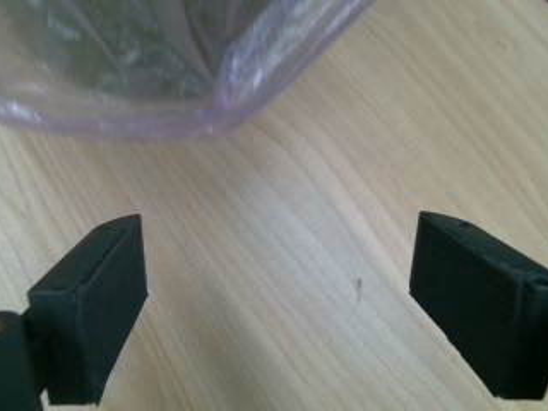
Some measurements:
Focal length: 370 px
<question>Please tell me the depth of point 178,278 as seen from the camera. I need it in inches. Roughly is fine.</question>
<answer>6 inches</answer>
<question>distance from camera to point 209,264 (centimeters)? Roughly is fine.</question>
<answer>16 centimeters</answer>
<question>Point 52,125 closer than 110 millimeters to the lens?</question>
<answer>no</answer>
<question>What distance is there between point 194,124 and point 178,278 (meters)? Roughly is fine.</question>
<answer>0.07 meters</answer>
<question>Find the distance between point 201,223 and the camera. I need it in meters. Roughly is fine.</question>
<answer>0.16 meters</answer>
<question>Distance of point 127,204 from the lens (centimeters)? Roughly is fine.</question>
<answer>16 centimeters</answer>
